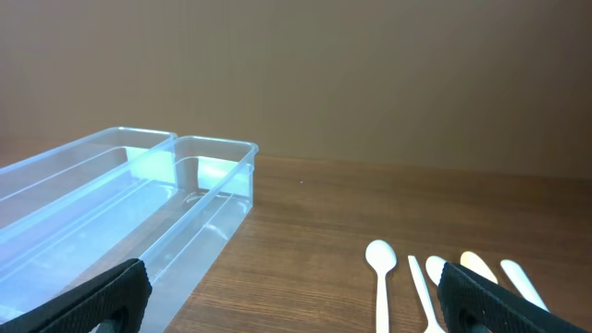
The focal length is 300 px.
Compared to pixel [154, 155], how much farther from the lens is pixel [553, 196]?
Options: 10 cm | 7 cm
10 cm
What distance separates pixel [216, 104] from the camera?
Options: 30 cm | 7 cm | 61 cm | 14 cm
61 cm
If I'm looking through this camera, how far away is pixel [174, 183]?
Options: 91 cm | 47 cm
47 cm
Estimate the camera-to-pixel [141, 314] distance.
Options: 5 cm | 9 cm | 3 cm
9 cm
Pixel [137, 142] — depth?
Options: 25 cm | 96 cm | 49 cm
49 cm
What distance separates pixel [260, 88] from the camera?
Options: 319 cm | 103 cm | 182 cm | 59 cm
59 cm
